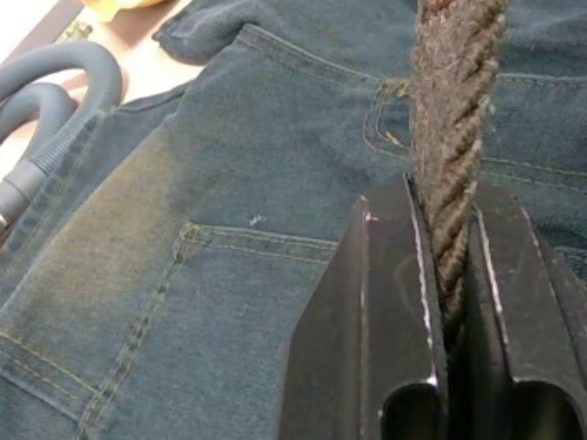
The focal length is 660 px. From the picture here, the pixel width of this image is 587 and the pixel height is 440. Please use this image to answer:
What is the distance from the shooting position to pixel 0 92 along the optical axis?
1.650 ft

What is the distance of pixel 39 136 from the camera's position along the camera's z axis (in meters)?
0.49

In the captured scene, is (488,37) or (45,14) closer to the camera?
(488,37)

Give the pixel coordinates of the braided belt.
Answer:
(444,108)

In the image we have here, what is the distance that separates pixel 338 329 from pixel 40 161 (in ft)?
1.22

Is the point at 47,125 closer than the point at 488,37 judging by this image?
No

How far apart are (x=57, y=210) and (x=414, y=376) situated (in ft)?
1.15

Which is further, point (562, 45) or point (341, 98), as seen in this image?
point (341, 98)

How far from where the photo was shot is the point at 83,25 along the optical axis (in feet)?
2.09

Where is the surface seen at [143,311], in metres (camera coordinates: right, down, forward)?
(-0.059, 0.036, 0.279)

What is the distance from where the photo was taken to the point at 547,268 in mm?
68

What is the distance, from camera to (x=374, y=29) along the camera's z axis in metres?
0.30

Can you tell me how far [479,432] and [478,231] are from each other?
0.069ft

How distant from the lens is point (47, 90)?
0.50 meters

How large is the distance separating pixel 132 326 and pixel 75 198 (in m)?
0.13

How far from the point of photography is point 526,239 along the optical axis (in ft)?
0.23

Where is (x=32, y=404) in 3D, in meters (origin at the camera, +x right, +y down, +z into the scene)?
(-0.103, 0.073, 0.282)

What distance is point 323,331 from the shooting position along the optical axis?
66mm
